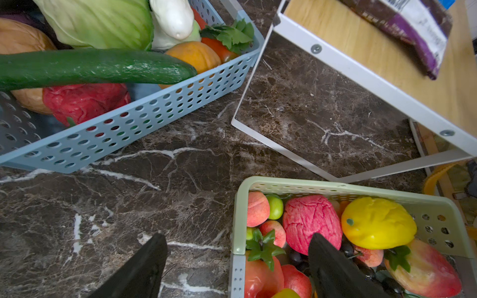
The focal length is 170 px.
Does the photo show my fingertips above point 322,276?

Yep

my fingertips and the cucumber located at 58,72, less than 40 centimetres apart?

Yep

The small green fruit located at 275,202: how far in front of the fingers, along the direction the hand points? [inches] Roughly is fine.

4

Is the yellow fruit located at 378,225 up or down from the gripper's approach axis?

down

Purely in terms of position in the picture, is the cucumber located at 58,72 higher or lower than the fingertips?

Higher

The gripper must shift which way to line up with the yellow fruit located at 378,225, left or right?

right

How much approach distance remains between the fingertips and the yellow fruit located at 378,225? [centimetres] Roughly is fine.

6

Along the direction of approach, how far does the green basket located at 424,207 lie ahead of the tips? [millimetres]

112

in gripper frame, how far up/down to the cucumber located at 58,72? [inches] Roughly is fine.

up 3

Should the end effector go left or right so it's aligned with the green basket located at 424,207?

right

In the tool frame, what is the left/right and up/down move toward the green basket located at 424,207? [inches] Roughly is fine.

right 11 / down 3

